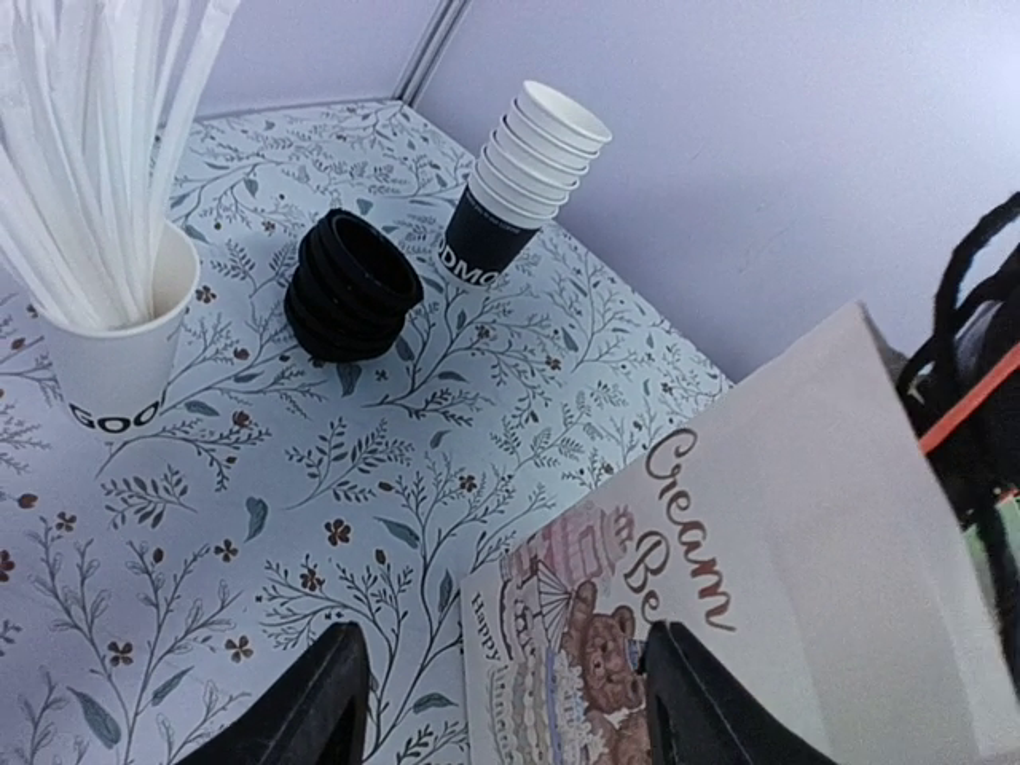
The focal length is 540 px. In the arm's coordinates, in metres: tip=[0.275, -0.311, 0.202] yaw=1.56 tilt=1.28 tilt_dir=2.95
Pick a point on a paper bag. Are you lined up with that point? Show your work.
Paper bag: at (784, 526)
Where the gripper would land if lowered vertically: (302, 727)
Offset right in the image ≈ 0.097 m
Offset up in the image ≈ 0.044 m
Image right, in the arm's axes = (cos(yaw), sin(yaw)) = (cos(1.56), sin(1.56)) = (0.011, 1.000)
Image up, in the arm's axes = (-sin(yaw), cos(yaw)) = (-1.000, 0.011)
Move = offset right × image right + offset up × image up = 0.097 × (0.011, 1.000) + 0.044 × (-1.000, 0.011) = (-0.043, 0.097) m
Goal = tip + move = (0.275, -0.311) + (-0.043, 0.097) = (0.232, -0.214) m
Length of the move = √((-0.043)² + 0.097²) = 0.106 m
Lined up (within 0.02 m)? 0.106 ≥ 0.02, so no
